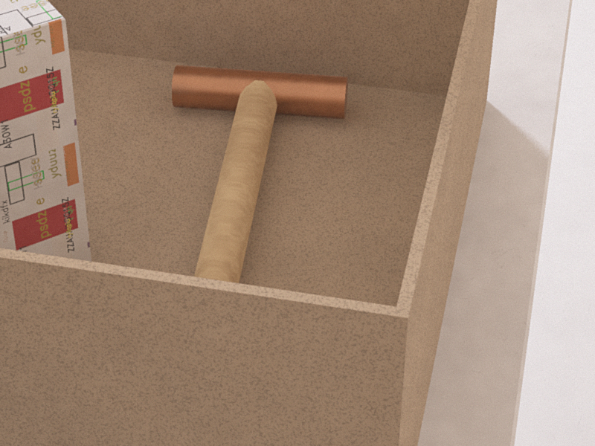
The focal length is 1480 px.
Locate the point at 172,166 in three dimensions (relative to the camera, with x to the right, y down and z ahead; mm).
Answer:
(-76, -35, 907)

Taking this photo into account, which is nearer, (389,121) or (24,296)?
(24,296)

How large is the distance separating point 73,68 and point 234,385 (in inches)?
17.35

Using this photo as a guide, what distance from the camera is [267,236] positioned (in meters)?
0.856

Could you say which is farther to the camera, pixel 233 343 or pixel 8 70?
pixel 8 70

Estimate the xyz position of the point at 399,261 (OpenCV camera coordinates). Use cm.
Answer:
(5.8, 2.2, 84.0)

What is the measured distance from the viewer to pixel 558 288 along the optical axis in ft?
5.912

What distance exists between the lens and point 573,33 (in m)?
2.250

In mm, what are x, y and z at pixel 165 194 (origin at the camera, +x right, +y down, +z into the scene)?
(-79, -17, 885)

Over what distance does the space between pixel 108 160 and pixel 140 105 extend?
0.061 m

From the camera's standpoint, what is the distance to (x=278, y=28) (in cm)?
96.2

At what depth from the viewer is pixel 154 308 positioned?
0.584m

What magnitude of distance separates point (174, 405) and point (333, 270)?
23.3cm

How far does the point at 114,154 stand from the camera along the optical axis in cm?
91.5

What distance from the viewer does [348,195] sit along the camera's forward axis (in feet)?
2.905

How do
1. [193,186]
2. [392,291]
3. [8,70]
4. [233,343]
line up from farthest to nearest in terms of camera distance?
[193,186] → [392,291] → [8,70] → [233,343]

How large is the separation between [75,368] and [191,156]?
1.039ft

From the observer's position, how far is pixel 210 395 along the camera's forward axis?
60.9cm

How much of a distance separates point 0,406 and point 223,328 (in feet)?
0.399

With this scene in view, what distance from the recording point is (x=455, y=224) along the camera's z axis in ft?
2.628

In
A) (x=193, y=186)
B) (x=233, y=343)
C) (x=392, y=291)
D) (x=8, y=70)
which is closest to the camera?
(x=233, y=343)

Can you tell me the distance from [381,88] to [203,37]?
4.83 inches

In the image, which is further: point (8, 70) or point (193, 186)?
point (193, 186)
